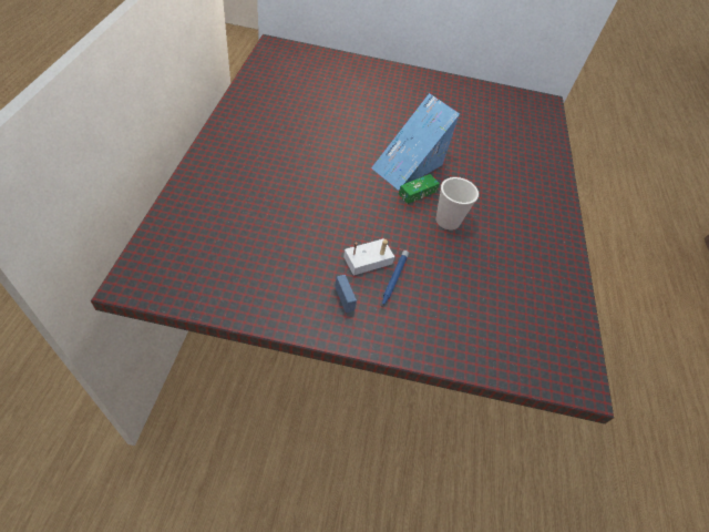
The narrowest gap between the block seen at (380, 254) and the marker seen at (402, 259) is 8 mm.
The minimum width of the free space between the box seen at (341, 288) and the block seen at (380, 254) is 28 mm.
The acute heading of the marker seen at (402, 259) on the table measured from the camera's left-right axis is 68°.
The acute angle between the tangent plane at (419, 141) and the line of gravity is 47°.
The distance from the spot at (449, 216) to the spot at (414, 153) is 163 mm.
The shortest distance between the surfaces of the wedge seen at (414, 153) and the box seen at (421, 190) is 9 mm.
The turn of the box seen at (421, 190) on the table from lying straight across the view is 34°.
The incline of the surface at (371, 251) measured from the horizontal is 1°.
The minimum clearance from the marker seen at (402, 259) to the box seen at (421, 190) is 127 mm.
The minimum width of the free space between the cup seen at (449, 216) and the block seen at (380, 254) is 126 mm.
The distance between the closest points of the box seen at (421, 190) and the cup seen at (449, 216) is 45 mm.
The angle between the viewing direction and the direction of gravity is 38°.
